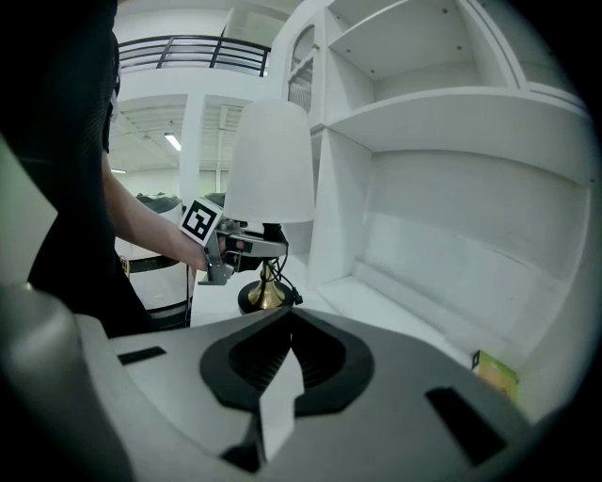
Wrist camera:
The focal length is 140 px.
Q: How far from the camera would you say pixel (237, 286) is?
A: 0.439 m from the camera.
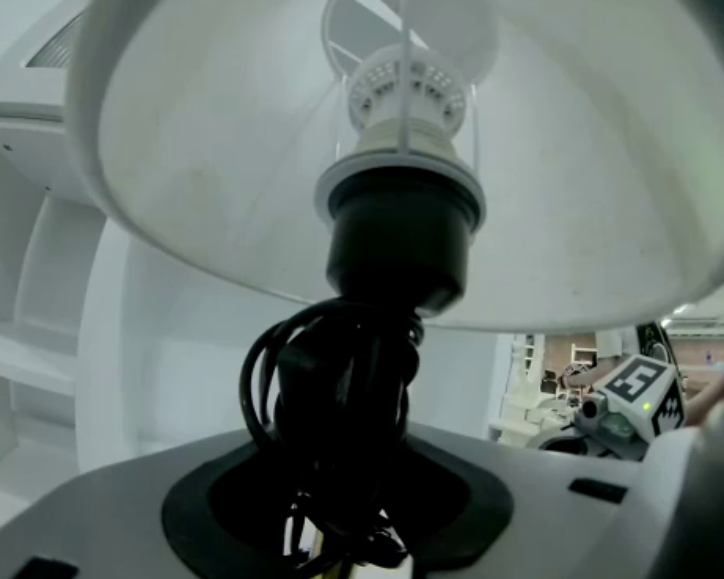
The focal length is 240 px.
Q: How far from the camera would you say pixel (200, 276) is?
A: 0.389 m from the camera.
